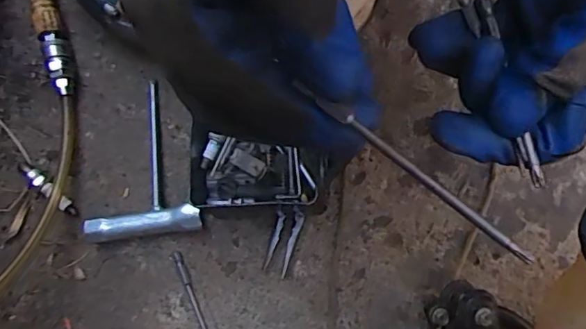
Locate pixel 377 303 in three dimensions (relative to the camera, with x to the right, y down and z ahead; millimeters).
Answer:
(68, 112, 427)

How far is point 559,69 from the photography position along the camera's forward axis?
0.714 ft

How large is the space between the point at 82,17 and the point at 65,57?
4.6 cm

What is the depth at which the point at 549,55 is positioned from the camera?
22.1cm

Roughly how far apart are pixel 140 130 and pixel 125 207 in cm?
6.7

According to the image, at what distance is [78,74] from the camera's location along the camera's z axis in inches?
18.45

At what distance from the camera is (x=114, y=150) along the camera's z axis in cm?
45.6

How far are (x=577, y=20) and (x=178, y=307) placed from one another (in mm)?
339

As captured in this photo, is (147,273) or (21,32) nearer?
(147,273)

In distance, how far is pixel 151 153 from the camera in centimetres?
44.0

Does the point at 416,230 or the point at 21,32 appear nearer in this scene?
the point at 416,230

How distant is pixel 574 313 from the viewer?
12.04 inches

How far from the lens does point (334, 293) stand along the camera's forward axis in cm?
42.5

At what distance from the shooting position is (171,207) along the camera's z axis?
1.389ft

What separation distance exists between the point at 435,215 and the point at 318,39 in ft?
0.990

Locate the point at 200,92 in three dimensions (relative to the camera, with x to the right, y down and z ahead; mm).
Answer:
(-33, -26, 193)

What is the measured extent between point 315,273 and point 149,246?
13.7 centimetres

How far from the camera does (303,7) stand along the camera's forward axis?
18.2cm

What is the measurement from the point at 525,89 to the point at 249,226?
257 millimetres

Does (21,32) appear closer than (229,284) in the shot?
No

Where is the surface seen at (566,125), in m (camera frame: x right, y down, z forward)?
(0.124, -0.017, 0.238)
